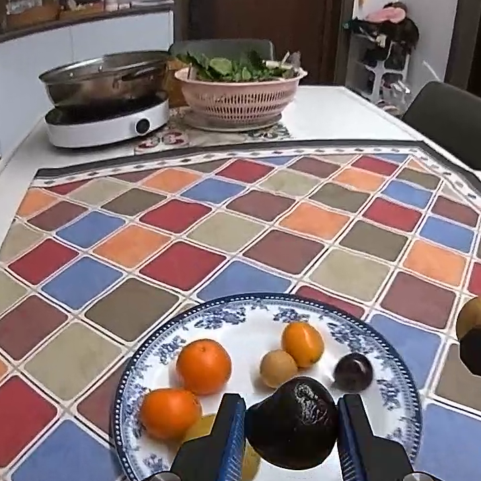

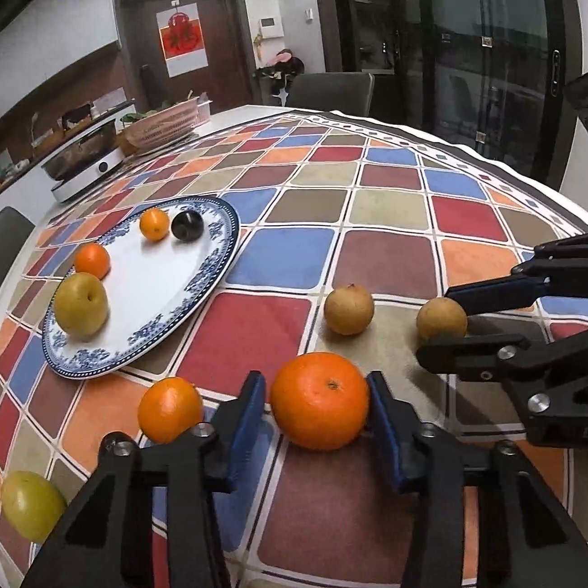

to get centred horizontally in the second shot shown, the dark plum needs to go right.
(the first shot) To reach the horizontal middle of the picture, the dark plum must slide left.
